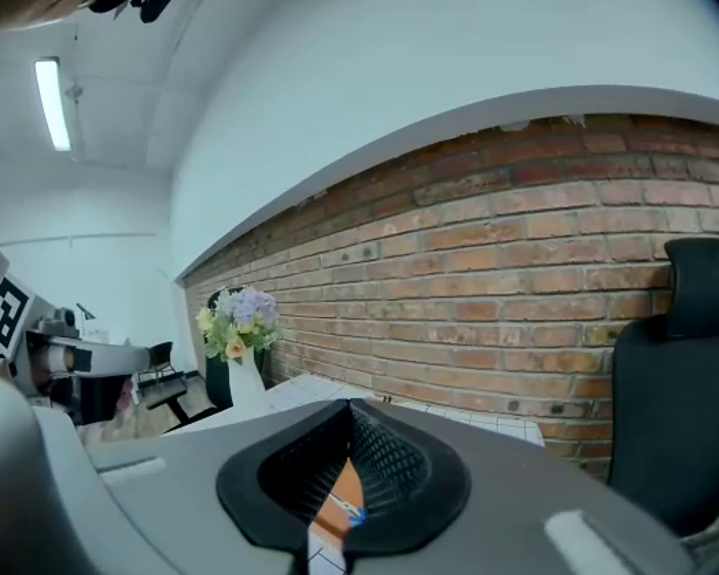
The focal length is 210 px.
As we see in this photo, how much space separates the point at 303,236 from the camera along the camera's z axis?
764 mm

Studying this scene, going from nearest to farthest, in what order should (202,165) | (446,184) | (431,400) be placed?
1. (446,184)
2. (431,400)
3. (202,165)

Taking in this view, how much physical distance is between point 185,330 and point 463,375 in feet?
10.780

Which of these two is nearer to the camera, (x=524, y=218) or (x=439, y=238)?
(x=524, y=218)

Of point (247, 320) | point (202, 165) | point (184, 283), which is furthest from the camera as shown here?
point (184, 283)

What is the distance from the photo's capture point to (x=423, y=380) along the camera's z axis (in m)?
0.528

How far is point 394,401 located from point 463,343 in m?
0.280

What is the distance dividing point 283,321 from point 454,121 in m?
0.911

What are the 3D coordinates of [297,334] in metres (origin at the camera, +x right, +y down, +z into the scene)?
(-0.264, 0.197, 0.834)

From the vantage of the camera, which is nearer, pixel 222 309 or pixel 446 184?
pixel 222 309

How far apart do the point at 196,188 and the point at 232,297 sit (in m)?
1.520

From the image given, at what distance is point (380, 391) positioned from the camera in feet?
2.000

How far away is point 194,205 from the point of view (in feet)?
4.304

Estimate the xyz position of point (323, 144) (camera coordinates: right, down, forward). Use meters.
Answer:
(-0.094, -0.388, 0.497)

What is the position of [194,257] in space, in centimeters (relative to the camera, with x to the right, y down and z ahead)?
(-128.1, -25.2, 133.2)

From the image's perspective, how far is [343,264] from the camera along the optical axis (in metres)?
0.661

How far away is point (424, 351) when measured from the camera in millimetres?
523

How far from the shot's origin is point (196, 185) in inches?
49.79

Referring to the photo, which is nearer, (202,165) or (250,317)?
(250,317)

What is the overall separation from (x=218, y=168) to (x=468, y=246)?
132.6 centimetres

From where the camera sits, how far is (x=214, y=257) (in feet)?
4.602

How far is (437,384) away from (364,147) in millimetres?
621

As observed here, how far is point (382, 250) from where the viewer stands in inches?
22.81
